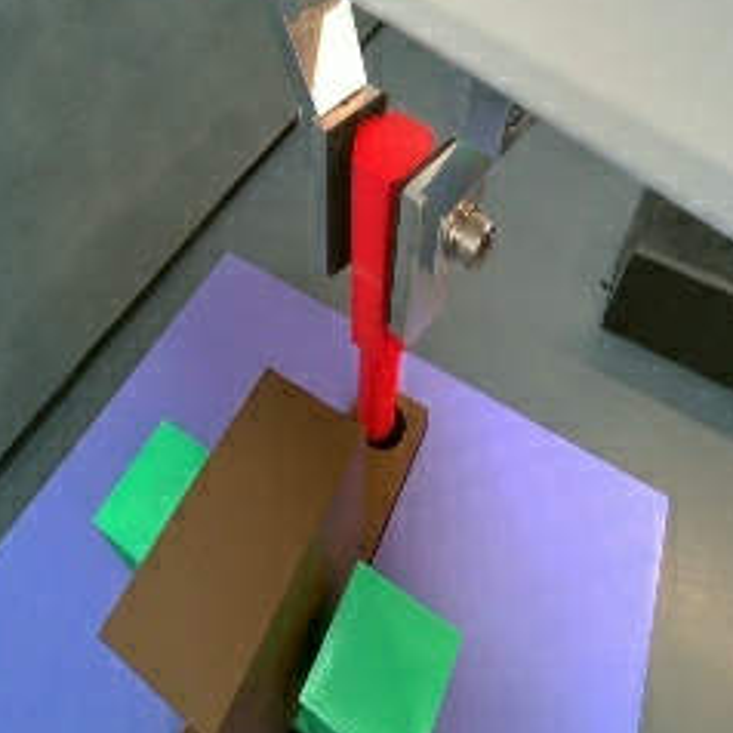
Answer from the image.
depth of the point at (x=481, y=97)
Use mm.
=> 98 millimeters or so.
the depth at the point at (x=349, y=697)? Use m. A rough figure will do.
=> About 0.11 meters.
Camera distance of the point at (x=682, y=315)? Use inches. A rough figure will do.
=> Around 11 inches.
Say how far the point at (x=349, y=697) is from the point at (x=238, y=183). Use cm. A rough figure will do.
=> Approximately 33 centimeters.
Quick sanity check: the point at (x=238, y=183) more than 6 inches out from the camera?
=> Yes
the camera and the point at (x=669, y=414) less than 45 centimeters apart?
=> Yes
